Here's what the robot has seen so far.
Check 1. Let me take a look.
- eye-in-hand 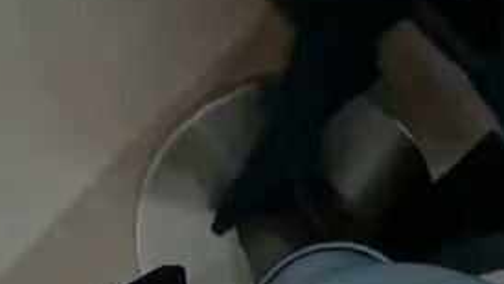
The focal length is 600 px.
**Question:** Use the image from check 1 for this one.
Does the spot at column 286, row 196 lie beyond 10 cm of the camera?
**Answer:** Yes.

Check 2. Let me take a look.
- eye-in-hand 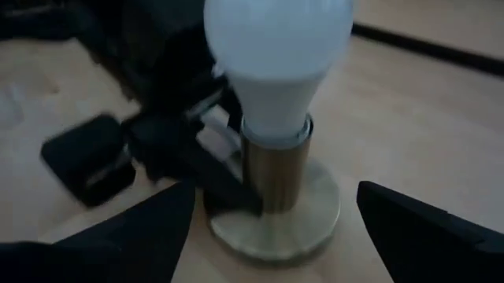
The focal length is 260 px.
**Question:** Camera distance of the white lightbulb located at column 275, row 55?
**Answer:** Close to 10.0 cm.

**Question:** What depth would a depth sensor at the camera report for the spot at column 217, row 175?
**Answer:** 17.0 cm.

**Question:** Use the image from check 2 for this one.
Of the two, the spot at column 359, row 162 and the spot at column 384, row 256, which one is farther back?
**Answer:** The spot at column 359, row 162 sits farther back.

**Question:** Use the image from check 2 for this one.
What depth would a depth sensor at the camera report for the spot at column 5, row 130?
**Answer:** 25.5 cm.

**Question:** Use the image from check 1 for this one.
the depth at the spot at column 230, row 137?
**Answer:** Roughly 20.3 cm.

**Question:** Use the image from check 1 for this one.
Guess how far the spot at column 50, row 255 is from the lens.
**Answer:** It's roughly 20.9 cm from the lens.

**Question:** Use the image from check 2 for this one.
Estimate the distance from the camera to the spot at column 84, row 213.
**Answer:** That's 18.7 cm.

